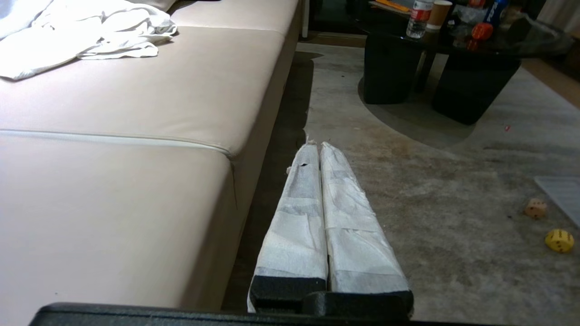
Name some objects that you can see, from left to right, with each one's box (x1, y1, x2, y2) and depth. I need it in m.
- beige leather sofa: [0, 0, 300, 326]; 0.448 m
- white cloth: [0, 0, 177, 80]; 0.830 m
- black coffee table: [353, 0, 572, 125]; 1.324 m
- clear plastic bottle: [406, 0, 433, 38]; 1.069 m
- wooden dice: [524, 198, 547, 219]; 0.989 m
- translucent plastic tray: [535, 177, 580, 227]; 1.121 m
- yellow dice: [545, 229, 574, 253]; 0.888 m

